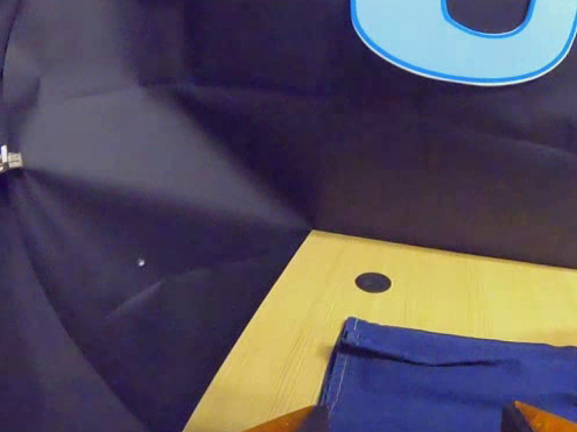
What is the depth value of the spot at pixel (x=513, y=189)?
In this image, the depth of the spot at pixel (x=513, y=189) is roughly 45.2 cm.
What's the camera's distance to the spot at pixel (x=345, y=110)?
The image puts the spot at pixel (x=345, y=110) at a depth of 46.5 cm.
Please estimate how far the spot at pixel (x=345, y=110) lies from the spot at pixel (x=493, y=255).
The Euclidean distance from the spot at pixel (x=345, y=110) to the spot at pixel (x=493, y=255) measures 35.8 cm.
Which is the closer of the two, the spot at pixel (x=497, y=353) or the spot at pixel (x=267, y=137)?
Comparing the spot at pixel (x=497, y=353) with the spot at pixel (x=267, y=137), the nearer to the camera is the spot at pixel (x=497, y=353).
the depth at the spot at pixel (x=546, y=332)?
The camera sees the spot at pixel (x=546, y=332) at a depth of 39.3 cm.
